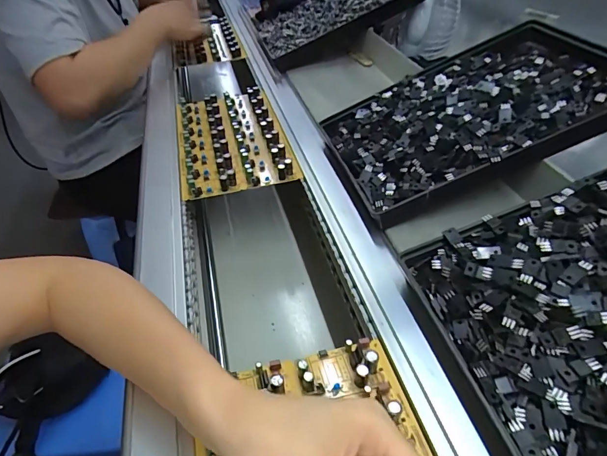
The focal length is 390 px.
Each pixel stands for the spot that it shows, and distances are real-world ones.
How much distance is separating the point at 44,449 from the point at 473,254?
0.601 metres

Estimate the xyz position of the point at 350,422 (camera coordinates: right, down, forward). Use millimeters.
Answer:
(21, 89, 175)

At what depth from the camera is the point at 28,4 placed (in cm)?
58.2

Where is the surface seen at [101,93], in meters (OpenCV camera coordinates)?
(-0.362, -0.239, 0.685)

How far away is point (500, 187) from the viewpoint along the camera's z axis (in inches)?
16.23

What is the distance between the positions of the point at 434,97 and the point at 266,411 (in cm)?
37.1

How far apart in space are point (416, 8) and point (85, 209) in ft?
3.031

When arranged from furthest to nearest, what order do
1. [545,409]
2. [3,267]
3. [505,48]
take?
[505,48] → [3,267] → [545,409]

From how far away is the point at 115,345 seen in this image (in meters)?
0.253

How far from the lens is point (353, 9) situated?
0.692 metres

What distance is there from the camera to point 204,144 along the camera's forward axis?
54.5cm

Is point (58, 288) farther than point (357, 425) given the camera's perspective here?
Yes

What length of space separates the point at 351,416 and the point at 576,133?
1.101 ft

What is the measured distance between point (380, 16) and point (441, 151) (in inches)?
15.80

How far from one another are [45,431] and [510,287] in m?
0.610

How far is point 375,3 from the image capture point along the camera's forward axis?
685 mm

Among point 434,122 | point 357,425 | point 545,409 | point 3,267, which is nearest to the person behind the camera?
point 357,425

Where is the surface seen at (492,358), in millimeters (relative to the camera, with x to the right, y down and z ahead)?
(124, 86, 259)

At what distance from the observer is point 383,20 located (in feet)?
2.239

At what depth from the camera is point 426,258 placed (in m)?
0.332

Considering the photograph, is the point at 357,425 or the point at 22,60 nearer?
the point at 357,425

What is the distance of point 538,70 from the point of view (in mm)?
435

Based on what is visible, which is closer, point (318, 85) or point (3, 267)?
point (3, 267)
